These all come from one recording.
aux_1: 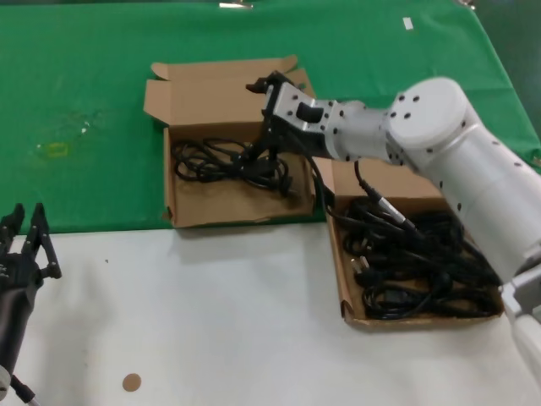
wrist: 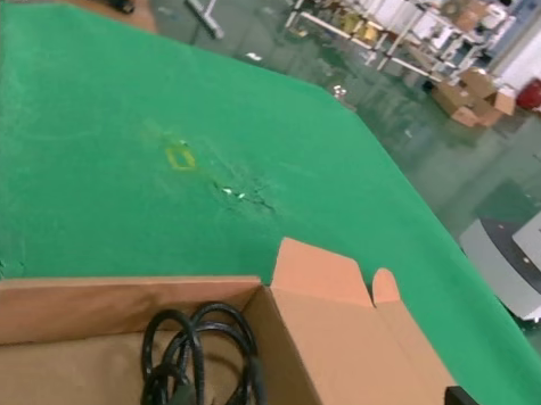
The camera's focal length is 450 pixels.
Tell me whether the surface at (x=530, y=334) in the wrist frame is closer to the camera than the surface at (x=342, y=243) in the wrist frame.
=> no
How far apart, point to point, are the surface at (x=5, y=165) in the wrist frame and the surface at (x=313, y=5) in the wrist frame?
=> approximately 4950 millimetres
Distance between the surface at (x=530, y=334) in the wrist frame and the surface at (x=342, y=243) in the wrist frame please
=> approximately 2183 millimetres
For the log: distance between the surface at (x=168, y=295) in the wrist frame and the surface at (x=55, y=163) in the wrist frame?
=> approximately 185 millimetres
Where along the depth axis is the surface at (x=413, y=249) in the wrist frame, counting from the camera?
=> approximately 594 millimetres
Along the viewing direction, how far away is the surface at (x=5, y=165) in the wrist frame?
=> approximately 369 millimetres
